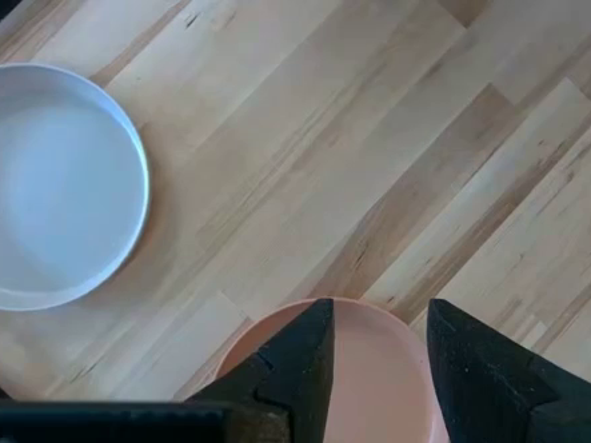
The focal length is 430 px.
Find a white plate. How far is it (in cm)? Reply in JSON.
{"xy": [34, 171], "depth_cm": 34.0}
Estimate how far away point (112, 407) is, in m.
0.036
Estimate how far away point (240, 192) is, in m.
0.348
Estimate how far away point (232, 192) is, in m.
0.348
